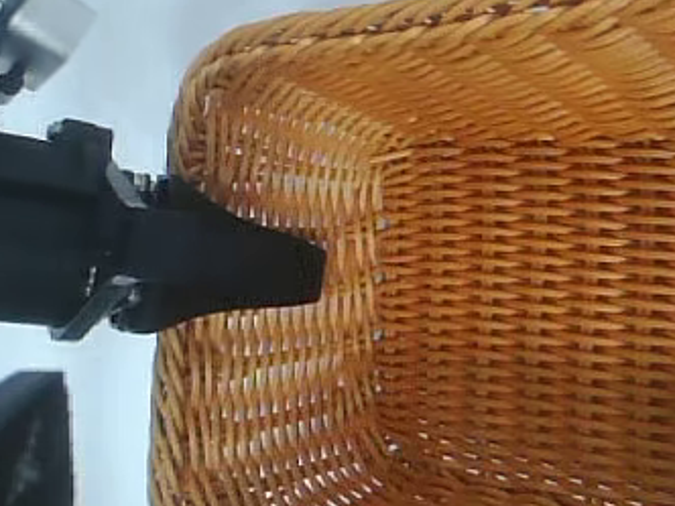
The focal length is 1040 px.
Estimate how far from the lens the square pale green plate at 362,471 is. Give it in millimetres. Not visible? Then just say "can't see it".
can't see it
Are the camera and the empty basket at 590,15 more than 600 mm apart? Reply YES or NO. Not visible? Then just say "can't see it".
NO
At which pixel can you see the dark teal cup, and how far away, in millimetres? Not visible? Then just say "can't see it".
can't see it
